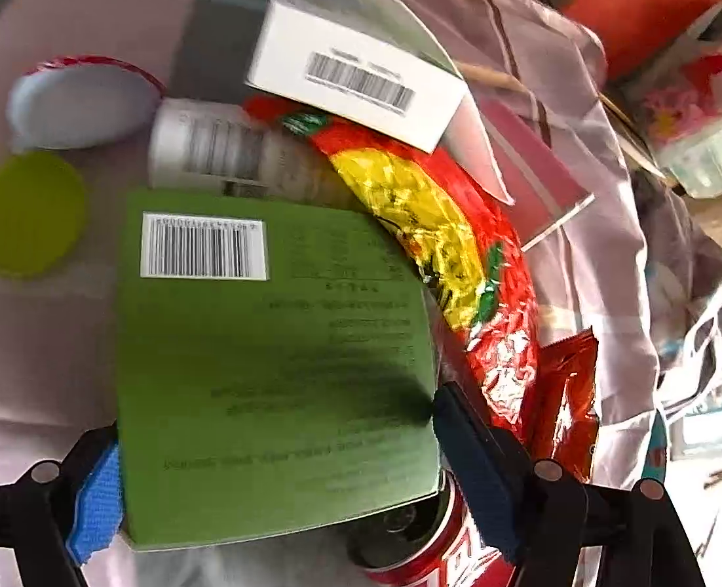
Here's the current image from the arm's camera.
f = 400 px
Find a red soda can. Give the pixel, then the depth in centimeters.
437,571, 12.2 cm
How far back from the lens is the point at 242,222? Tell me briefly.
Looks like 10.7 cm.
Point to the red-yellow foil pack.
437,230
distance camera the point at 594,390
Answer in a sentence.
I'd estimate 17.7 cm.
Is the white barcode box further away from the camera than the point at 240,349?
yes
